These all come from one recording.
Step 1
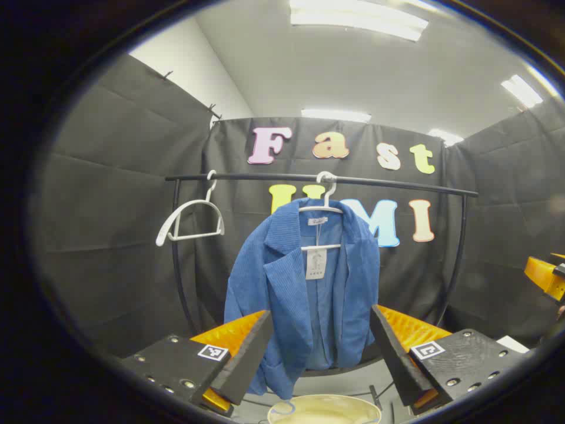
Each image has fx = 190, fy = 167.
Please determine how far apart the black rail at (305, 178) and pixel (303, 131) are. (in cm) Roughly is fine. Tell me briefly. Best guess: 95 cm.
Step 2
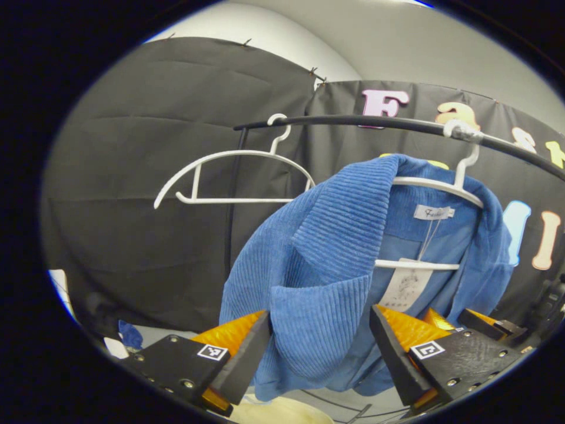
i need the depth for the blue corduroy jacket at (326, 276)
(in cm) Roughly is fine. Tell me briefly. Roughly 12 cm from the viewpoint.
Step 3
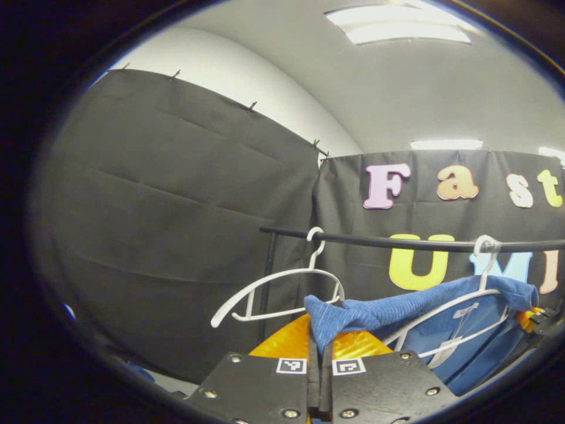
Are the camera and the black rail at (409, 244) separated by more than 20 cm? Yes.
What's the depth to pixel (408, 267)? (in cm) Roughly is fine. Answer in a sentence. That's 72 cm.
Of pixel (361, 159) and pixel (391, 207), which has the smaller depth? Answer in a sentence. Pixel (391, 207) sits closer.
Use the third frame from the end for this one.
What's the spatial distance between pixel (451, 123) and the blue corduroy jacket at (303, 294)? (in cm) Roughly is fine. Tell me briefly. Approximately 347 cm.
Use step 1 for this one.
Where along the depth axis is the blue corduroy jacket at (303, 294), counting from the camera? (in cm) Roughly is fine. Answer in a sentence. It's 31 cm away.
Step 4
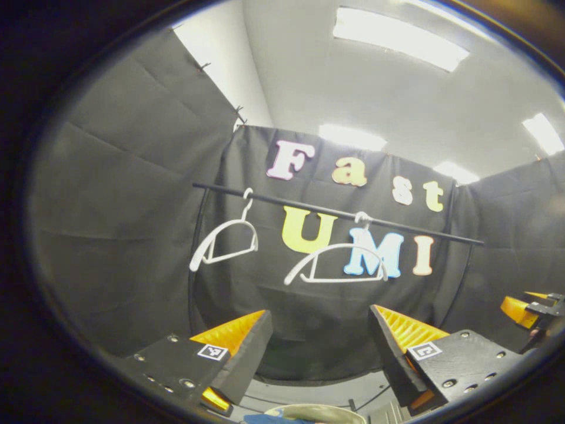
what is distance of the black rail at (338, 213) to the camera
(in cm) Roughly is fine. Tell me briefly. 47 cm, roughly.
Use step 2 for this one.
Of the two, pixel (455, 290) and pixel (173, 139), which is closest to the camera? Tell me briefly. Should be pixel (455, 290).
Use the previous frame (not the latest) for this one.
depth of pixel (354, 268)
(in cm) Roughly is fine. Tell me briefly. Roughly 88 cm from the viewpoint.
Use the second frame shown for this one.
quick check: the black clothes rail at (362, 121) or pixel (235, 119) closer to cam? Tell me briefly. The black clothes rail at (362, 121), it seems.
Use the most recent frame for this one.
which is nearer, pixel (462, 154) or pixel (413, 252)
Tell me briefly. pixel (413, 252)
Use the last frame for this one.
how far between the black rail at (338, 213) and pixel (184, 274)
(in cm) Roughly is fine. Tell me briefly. Somewhere around 95 cm.
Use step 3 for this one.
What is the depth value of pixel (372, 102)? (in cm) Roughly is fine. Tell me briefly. Maybe 157 cm.
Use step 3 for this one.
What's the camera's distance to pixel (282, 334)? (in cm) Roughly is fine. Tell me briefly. Approximately 9 cm.
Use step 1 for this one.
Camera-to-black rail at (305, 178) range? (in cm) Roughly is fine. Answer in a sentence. It's roughly 45 cm from the lens.
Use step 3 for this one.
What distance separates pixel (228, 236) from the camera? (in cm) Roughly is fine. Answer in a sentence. It's about 85 cm away.
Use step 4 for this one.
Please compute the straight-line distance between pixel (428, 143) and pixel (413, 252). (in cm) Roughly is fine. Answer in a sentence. I'd say 224 cm.
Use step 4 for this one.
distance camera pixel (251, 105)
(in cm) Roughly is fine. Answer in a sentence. The depth is 179 cm.
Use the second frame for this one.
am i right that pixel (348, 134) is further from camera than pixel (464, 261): Yes.
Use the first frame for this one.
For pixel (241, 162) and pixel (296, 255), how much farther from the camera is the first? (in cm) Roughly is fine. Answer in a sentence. It's 89 cm deeper.
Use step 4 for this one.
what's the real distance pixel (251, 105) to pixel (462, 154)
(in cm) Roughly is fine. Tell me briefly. Estimated: 322 cm.
